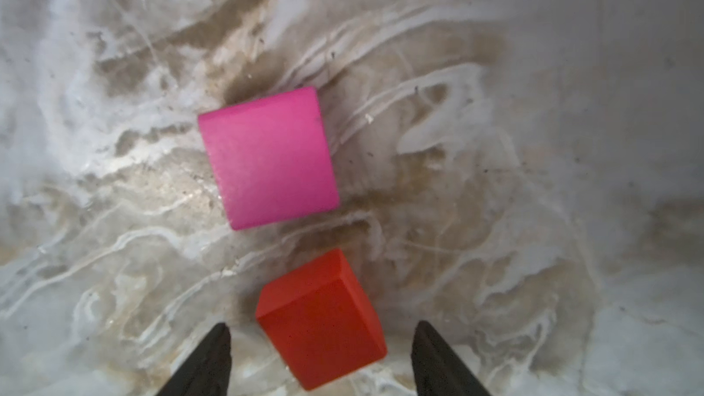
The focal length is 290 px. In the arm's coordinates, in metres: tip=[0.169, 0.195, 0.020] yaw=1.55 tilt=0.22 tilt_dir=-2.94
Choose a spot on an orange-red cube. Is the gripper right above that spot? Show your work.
Orange-red cube: at (320, 320)
Spot straight below the gripper: (319, 339)
Offset right in the image ≈ 0.001 m
Offset up in the image ≈ 0.013 m
Image right, in the arm's axes = (cos(yaw), sin(yaw)) = (cos(1.55), sin(1.55)) = (0.021, 1.000)
Image up, in the arm's axes = (-sin(yaw), cos(yaw)) = (-1.000, 0.021)
Move = offset right · image right + offset up · image up = 0.001 · (0.021, 1.000) + 0.013 · (-1.000, 0.021) = (-0.013, 0.001) m
New position = tip + move = (0.169, 0.195) + (-0.013, 0.001) = (0.156, 0.196) m
Distance to move = √((-0.013)² + 0.001²) = 0.013 m
Lined up (within 0.02 m)? 0.013 < 0.02, so yes
